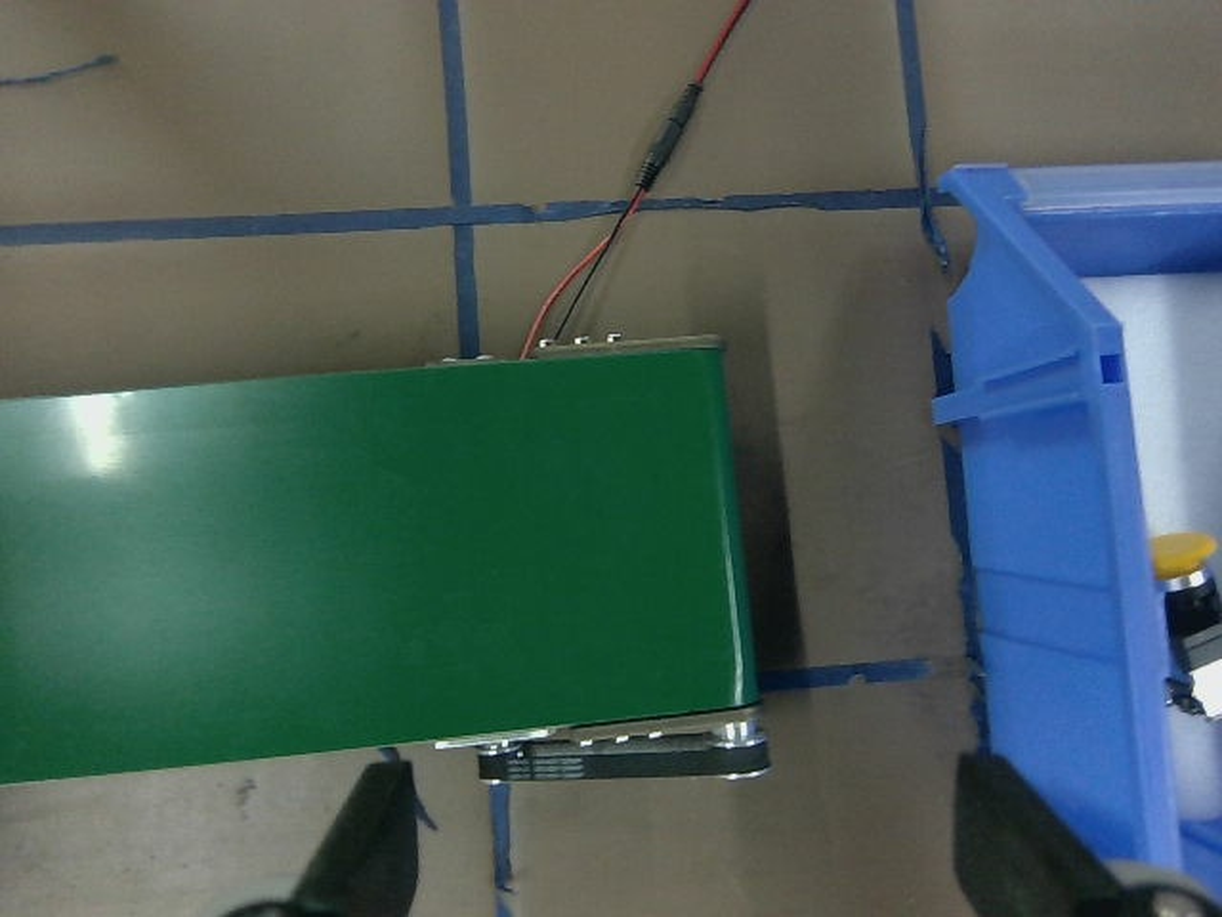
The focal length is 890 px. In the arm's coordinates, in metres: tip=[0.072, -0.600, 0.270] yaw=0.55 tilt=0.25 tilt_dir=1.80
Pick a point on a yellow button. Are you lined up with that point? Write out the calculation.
Yellow button: at (1180, 553)
Going straight down, the gripper lands at: (607, 664)
Offset right in the picture ~ 0.258 m
Offset up in the picture ~ 0.040 m
Picture right, in the arm's axes = (cos(yaw), sin(yaw)) = (cos(0.55), sin(0.55)) = (0.853, 0.523)
Picture up, in the arm's axes = (-sin(yaw), cos(yaw)) = (-0.523, 0.853)
Move = offset right * picture right + offset up * picture up = 0.258 * (0.853, 0.523) + 0.040 * (-0.523, 0.853) = (0.199, 0.169) m
Goal = tip + move = (0.072, -0.600) + (0.199, 0.169) = (0.271, -0.431) m
Length of the move = sqrt(0.199**2 + 0.169**2) = 0.261 m
Lined up (within 0.02 m)? 0.261 >= 0.02, so no
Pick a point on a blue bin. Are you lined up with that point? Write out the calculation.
Blue bin: at (1037, 405)
Going straight down, the gripper lands at: (607, 664)
Offset right in the picture ~ 0.170 m
Offset up in the picture ~ 0.100 m
Picture right, in the arm's axes = (cos(yaw), sin(yaw)) = (cos(0.55), sin(0.55)) = (0.853, 0.523)
Picture up, in the arm's axes = (-sin(yaw), cos(yaw)) = (-0.523, 0.853)
Move = offset right * picture right + offset up * picture up = 0.170 * (0.853, 0.523) + 0.100 * (-0.523, 0.853) = (0.093, 0.174) m
Goal = tip + move = (0.072, -0.600) + (0.093, 0.174) = (0.165, -0.426) m
Length of the move = sqrt(0.093**2 + 0.174**2) = 0.197 m
Lined up (within 0.02 m)? 0.197 >= 0.02, so no
